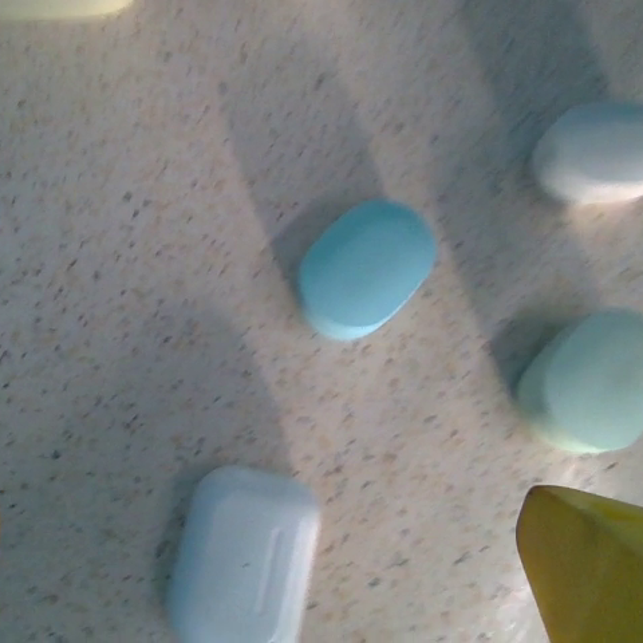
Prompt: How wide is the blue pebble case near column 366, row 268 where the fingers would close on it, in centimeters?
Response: I'd put it at 4.0 centimeters.

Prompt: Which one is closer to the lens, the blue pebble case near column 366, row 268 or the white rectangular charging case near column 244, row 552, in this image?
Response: That would be the white rectangular charging case.

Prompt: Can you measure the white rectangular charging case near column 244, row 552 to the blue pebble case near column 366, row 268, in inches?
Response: Best guess: 4.2 inches.

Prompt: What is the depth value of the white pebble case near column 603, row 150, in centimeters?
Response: The depth is 21.4 centimeters.

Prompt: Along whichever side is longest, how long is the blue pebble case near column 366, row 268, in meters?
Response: Looks like 0.060 meters.

